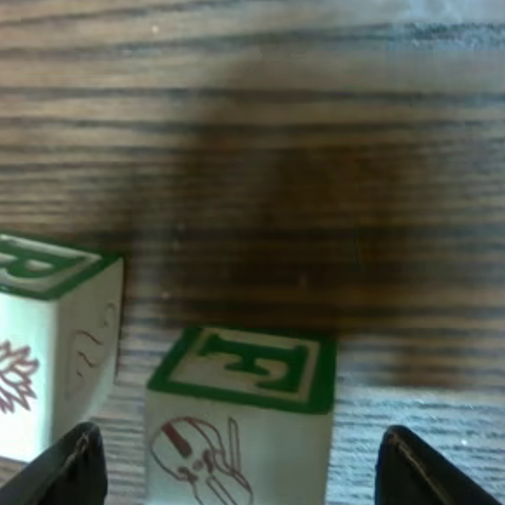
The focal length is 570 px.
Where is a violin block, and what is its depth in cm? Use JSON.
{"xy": [240, 387], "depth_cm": 8.8}
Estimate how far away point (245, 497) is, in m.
0.08
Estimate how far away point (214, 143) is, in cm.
10.5
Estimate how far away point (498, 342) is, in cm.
10.4
